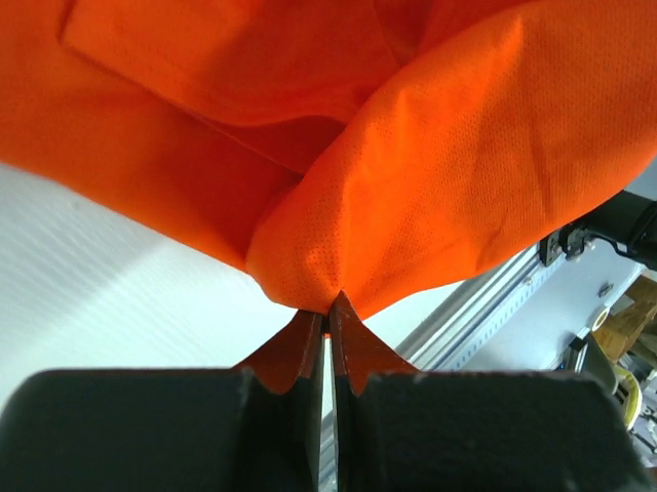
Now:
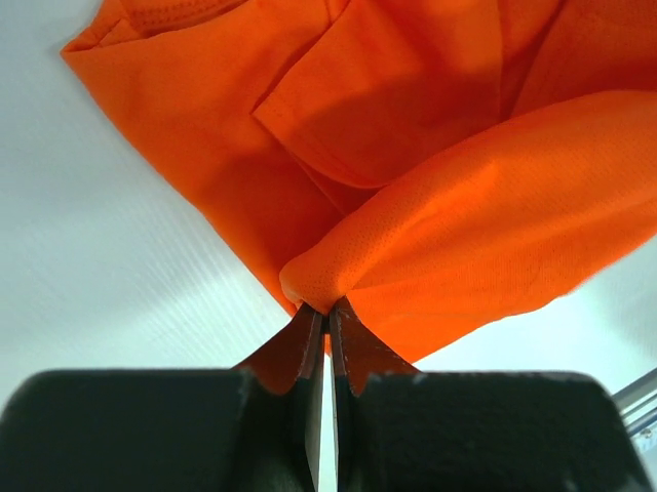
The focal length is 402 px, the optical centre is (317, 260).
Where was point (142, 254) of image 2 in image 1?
out of view
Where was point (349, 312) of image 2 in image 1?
on the gripper
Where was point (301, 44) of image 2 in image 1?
out of view
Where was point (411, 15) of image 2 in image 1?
out of view
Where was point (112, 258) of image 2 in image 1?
out of view
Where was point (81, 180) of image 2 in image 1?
out of view
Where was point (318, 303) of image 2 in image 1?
on the gripper
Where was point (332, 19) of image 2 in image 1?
out of view
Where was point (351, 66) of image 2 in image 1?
out of view
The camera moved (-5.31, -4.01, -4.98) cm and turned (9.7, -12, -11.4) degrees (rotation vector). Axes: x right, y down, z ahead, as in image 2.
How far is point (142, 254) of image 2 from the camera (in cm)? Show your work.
In image 1: out of view, so can't triangulate
Depth by eye ≈ 19.7 cm
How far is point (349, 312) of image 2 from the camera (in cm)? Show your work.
In image 1: it moves with the camera, so can't triangulate
Depth by eye ≈ 11.6 cm
